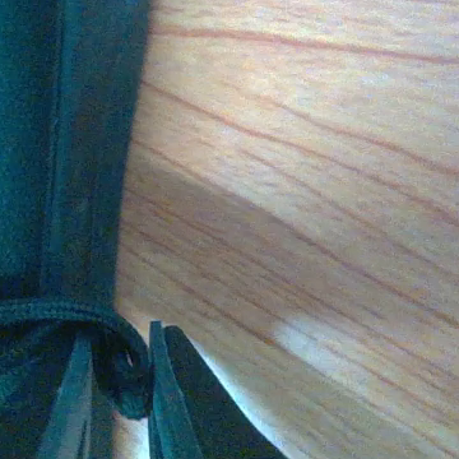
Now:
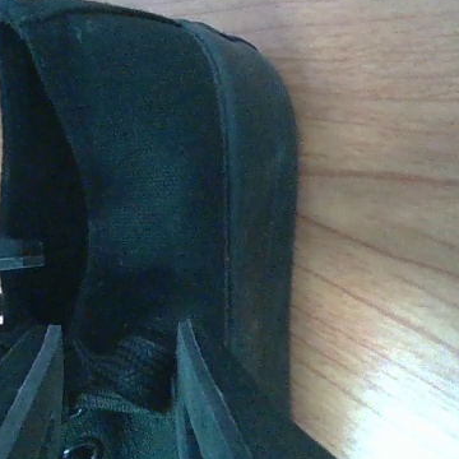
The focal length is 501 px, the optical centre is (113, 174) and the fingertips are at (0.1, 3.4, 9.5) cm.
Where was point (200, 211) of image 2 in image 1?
[23, 51]
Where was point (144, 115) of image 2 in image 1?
out of view
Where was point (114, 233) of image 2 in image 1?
out of view
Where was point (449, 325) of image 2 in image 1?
[291, 204]
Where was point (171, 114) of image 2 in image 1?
out of view
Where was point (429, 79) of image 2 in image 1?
out of view
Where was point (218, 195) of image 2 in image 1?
[48, 32]
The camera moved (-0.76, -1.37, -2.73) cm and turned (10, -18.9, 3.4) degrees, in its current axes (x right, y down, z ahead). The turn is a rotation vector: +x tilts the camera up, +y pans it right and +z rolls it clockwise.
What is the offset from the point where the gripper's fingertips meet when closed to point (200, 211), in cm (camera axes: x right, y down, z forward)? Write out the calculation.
Same point in image 1: (23, 51)
Lens distortion: small
With the camera's turn undone = (23, 51) rotated by (-10, 18.9, -3.4) degrees = (186, 142)
Parallax in y = 142 - 211 = -69 px
Pixels from centre = 142 - 174 = -32 px
Depth = (focal length * move down - pixels from centre * move ahead) / parallax = (501 * (-1.37) - (-32) * (-2.73)) / (-69) = (-686.37 - 87.36) / (-69) = -773.73 / (-69) = 11.2 cm
Right of the camera = (x - centre x) * depth / focal length = (200 - 113) * 11.2 / 501 = 1.9 cm
Down from the camera = (y - centre y) * depth / focal length = (211 - 174) * 11.2 / 501 = 0.8 cm
Offset = (right, down, depth) - fingertips = (1.9, 0.8, 11.2) - (0.1, 3.4, 9.5) = (1.8, -2.6, 1.7) cm
Between the fingers? no
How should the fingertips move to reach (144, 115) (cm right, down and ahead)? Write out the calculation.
Same point in image 1: out of view, so can't triangulate
Depth: about 11.7 cm
Right of the camera = (x - centre x) * depth / focal length = (144 - 113) * 11.7 / 501 = 0.7 cm
Down from the camera = (y - centre y) * depth / focal length = (115 - 174) * 11.7 / 501 = -1.4 cm
Offset = (right, down, depth) - fingertips = (0.7, -1.4, 11.7) - (0.1, 3.4, 9.5) = (0.6, -4.8, 2.2) cm
Between the fingers? no
